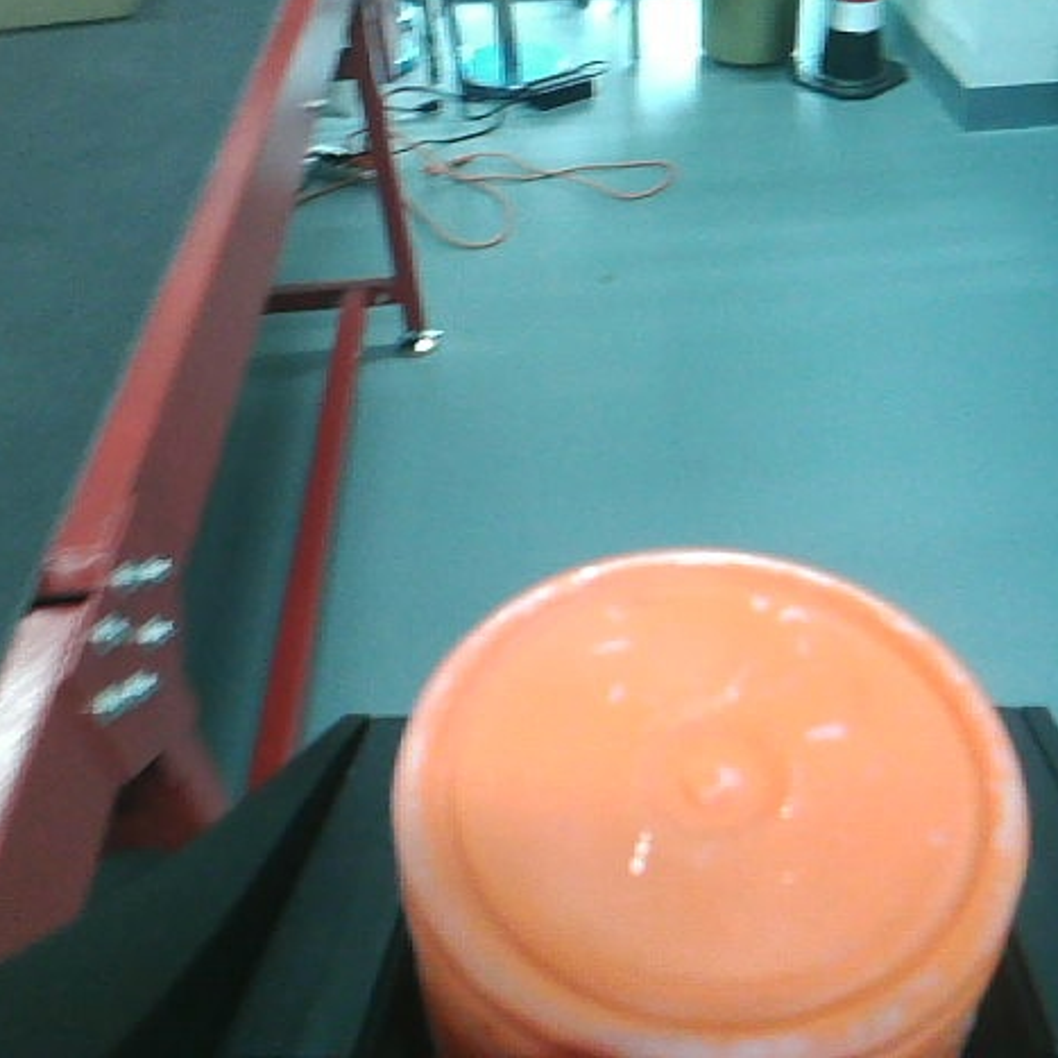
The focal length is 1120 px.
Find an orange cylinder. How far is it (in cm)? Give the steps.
Position in the image: (714, 809)
Edges: (393, 804), (1027, 804)
Size in the image = 1027 - 393 = 634 px
Actual size ≈ 5.0 cm
Depth = focal length * actual size / size in the image = 1120 * 5.0 / 634 = 8.8 cm
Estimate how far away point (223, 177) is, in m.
0.961
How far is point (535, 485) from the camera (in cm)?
177.1
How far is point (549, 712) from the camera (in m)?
0.095
